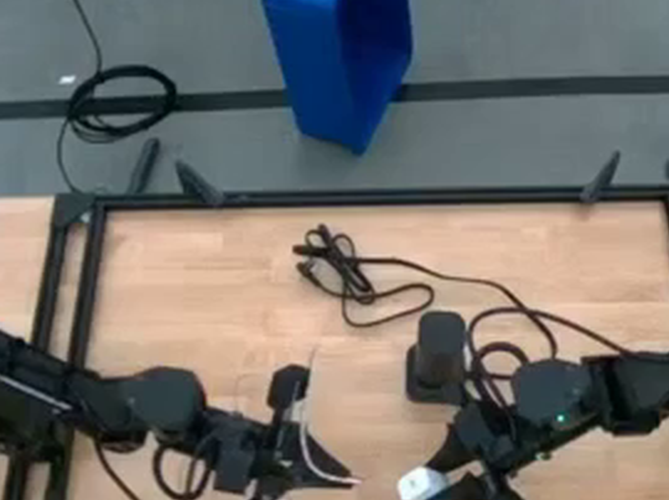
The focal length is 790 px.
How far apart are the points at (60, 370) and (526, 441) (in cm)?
46.7
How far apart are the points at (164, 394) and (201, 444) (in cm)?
8.5
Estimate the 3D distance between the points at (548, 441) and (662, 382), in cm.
12.9
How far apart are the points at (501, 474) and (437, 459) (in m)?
0.074
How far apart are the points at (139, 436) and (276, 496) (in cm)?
14.8
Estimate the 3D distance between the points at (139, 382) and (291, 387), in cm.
14.4
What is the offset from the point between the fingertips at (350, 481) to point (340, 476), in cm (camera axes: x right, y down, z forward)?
-1.0, -0.6, -0.5
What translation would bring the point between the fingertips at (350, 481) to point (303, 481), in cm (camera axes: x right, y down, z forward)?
-4.8, -0.1, -0.4
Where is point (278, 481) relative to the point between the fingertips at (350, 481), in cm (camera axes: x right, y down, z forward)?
-7.1, -0.3, -1.5
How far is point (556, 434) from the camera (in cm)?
80.9
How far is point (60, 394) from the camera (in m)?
0.764
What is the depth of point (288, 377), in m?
0.779
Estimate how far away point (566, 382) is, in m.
0.741
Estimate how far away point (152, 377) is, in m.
0.754
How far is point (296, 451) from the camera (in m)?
0.791
